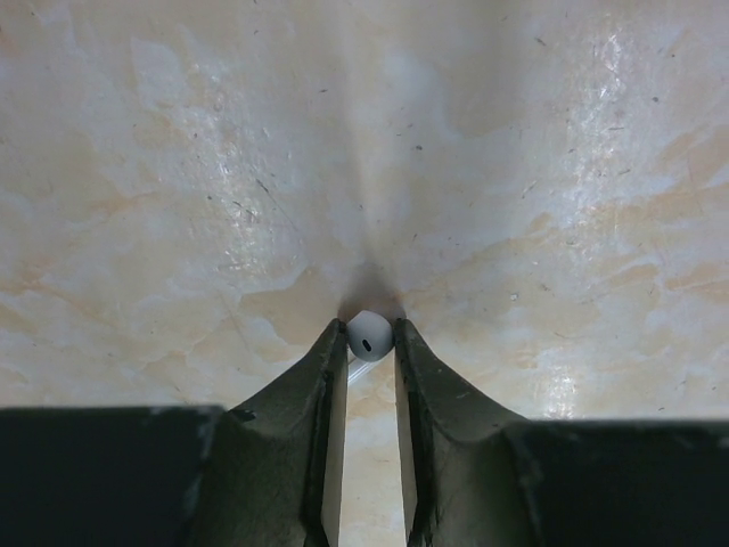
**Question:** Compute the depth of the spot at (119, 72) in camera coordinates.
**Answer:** 11.4 centimeters, roughly.

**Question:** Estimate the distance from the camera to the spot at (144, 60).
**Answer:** 11.2 centimeters from the camera.

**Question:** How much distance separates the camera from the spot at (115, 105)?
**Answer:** 11.8 centimeters from the camera.

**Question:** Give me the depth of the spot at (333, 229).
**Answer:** 13.3 centimeters from the camera.

